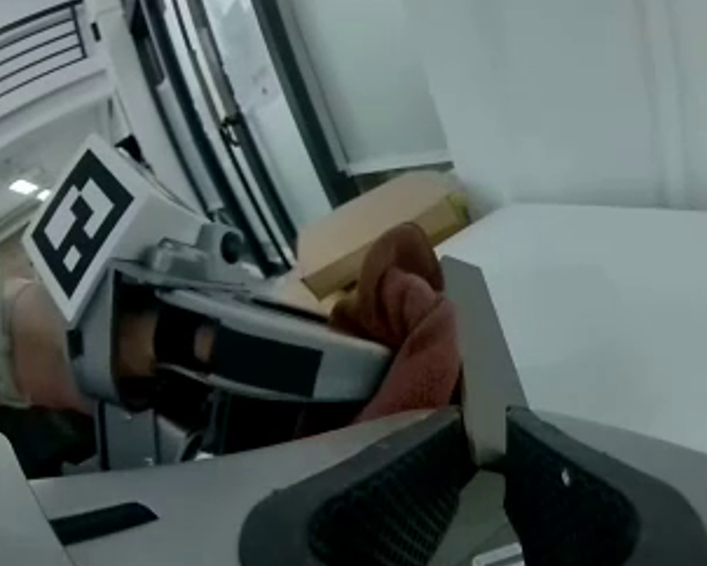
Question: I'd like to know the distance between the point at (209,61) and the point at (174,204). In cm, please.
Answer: Approximately 209.3 cm.

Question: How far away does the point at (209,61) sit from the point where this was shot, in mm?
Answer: Roughly 1773 mm from the viewpoint.

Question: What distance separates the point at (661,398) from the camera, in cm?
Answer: Its depth is about 17.9 cm.

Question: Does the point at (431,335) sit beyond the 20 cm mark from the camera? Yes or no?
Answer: No

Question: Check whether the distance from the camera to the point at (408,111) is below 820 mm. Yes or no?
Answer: No

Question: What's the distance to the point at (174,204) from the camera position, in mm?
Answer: Roughly 175 mm from the viewpoint.

